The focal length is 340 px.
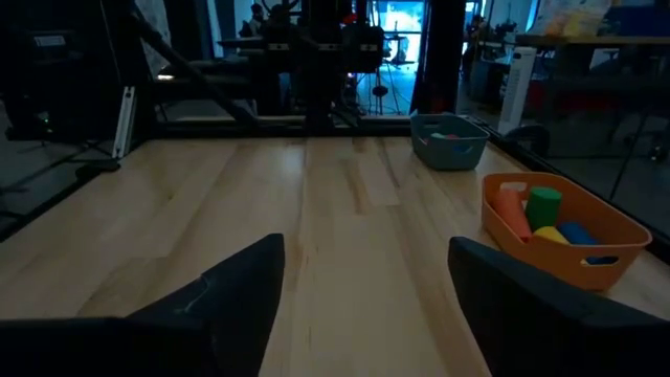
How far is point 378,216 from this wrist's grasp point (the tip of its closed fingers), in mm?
334

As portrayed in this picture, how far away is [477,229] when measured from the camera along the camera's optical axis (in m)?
0.411

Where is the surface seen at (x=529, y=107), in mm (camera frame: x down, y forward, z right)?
(-755, 3067, 1726)

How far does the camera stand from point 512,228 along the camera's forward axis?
358mm

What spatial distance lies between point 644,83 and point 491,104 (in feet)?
5.071

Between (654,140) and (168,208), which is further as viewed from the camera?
(654,140)

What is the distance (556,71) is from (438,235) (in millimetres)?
3121

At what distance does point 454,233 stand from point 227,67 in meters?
0.934

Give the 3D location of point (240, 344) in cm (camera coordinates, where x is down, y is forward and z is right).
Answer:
(3.3, 7.3, -2.1)

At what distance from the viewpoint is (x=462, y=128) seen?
0.650 metres

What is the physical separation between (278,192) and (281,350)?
271 millimetres

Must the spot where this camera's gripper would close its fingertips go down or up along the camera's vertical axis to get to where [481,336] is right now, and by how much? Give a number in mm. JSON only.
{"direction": "down", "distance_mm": 19}

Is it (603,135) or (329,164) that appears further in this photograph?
(603,135)

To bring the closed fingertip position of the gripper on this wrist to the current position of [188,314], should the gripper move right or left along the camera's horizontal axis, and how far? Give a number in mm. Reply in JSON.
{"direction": "left", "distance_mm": 37}

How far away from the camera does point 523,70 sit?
8.728 ft

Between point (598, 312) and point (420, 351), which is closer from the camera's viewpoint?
point (598, 312)

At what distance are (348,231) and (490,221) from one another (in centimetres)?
16.3

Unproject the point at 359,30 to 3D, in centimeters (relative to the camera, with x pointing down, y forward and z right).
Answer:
(-24.8, 52.8, 3.3)

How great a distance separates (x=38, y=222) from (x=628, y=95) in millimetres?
3918

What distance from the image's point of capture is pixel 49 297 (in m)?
0.305

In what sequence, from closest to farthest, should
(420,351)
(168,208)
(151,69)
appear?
(420,351), (168,208), (151,69)

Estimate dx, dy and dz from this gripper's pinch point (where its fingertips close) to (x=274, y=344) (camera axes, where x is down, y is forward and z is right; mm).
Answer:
(100, 154, -59)

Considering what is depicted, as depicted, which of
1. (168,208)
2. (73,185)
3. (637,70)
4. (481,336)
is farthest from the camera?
(637,70)

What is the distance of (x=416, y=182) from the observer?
1.745 feet

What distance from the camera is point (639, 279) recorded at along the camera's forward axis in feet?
1.093

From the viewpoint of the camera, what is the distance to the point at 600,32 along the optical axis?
2666 mm

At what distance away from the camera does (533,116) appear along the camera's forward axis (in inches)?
119.26
